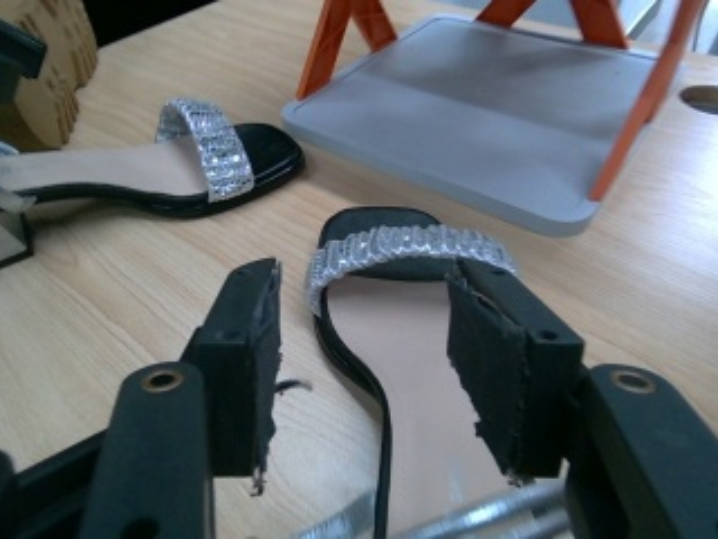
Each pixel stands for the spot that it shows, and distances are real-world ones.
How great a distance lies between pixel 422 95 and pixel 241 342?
1.219ft

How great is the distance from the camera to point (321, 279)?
9.25 inches

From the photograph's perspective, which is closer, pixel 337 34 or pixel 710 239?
pixel 710 239

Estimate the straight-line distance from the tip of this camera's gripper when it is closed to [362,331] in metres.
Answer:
0.123

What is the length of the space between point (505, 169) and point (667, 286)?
117mm

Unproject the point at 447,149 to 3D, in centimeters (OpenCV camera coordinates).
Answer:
(6.1, -8.4, 34.7)

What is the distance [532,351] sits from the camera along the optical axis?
2.95 inches

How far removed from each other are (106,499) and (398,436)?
158mm

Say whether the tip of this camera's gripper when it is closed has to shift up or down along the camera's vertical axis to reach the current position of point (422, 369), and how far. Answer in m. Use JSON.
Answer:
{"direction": "down", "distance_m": 0.038}

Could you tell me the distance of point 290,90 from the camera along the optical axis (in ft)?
1.425

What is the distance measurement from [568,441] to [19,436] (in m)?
0.237

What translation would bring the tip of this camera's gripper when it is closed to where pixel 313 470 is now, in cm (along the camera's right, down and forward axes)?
(-2.0, 7.8, 9.0)

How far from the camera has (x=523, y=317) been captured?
8.2cm

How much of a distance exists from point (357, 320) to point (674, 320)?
0.521 feet

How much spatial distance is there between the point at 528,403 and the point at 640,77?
0.426 meters

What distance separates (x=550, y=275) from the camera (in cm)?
27.7

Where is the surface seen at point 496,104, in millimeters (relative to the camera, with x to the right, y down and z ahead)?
(107, -129, 390)

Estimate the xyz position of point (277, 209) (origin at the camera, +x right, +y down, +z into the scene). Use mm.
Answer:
(-55, -39, 320)

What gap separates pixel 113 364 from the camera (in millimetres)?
238

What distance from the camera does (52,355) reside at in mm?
242

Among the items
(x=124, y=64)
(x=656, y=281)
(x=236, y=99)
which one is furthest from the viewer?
(x=124, y=64)

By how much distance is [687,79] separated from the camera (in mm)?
426

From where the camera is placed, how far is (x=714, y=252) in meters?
0.286

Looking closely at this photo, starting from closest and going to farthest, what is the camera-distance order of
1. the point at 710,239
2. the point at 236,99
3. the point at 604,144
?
the point at 710,239 → the point at 604,144 → the point at 236,99

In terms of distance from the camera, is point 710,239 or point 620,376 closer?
point 620,376

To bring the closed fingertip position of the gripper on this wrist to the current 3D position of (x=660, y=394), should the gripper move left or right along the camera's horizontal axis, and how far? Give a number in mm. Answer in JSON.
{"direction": "right", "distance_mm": 39}
